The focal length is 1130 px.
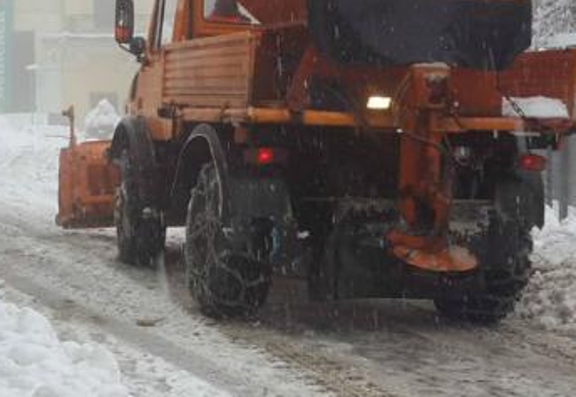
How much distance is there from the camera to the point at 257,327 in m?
7.73

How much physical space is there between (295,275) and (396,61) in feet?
5.38

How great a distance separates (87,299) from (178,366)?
229 centimetres

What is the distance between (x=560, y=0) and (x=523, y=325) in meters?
10.0

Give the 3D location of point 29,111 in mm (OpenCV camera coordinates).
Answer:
(-10047, -3379, 43670)

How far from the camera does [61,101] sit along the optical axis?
42.4 m

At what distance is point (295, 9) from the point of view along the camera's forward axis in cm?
763

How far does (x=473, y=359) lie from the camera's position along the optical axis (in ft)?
22.9

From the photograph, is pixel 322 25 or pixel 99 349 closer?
pixel 99 349

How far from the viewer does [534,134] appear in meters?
7.66

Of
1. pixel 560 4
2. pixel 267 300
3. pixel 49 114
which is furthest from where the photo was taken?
pixel 49 114

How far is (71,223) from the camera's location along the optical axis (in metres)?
11.8

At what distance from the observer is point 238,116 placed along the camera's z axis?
24.0 ft

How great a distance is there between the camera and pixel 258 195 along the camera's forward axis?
7.35 meters

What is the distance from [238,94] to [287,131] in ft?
1.35

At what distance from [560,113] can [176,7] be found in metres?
3.78

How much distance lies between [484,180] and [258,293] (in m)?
1.76

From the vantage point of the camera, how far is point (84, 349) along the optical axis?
578 centimetres

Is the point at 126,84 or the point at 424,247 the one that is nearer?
the point at 424,247

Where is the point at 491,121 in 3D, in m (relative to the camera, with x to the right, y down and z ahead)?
(1.33, -0.50, 7.44)

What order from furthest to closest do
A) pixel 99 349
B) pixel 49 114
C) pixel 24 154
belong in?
1. pixel 49 114
2. pixel 24 154
3. pixel 99 349

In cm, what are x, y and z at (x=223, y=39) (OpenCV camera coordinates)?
(-45, -110, 780)

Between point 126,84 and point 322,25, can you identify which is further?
point 126,84
